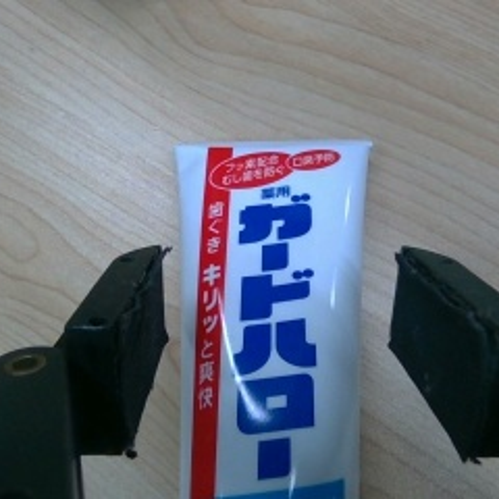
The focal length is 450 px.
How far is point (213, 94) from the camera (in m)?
0.158
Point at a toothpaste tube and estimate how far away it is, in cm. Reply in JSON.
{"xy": [269, 192], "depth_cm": 12.6}
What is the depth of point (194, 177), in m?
0.132
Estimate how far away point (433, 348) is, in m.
0.084
